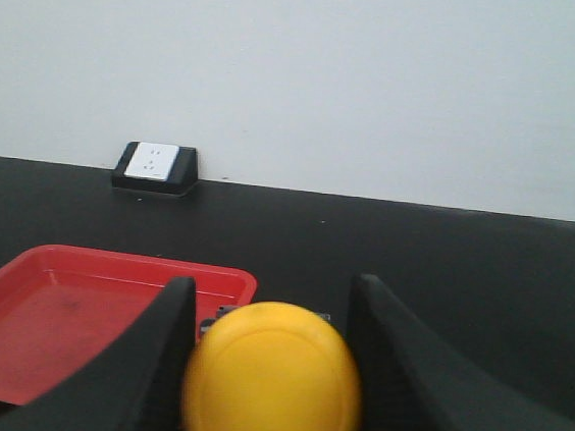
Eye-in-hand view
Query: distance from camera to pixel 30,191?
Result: 0.95 m
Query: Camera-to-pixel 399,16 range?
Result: 0.82 m
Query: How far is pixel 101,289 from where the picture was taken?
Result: 0.67 m
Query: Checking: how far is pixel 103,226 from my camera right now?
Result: 0.83 m
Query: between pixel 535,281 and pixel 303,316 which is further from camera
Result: pixel 535,281
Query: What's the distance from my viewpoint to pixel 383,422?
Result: 0.07 m
